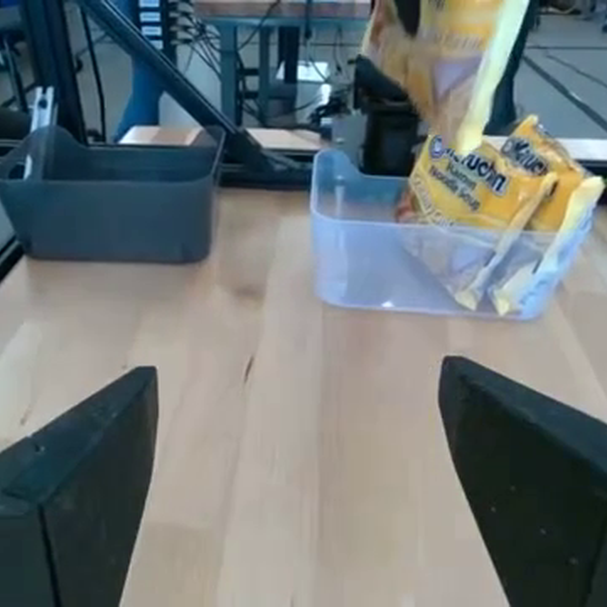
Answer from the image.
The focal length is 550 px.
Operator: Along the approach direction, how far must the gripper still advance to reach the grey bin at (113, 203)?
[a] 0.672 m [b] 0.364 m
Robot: [b]
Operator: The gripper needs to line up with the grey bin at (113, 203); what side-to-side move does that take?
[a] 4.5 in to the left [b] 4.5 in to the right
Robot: [a]
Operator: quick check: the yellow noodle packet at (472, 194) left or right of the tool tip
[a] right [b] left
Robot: [a]
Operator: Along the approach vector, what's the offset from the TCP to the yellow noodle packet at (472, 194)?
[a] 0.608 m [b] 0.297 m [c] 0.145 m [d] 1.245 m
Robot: [b]
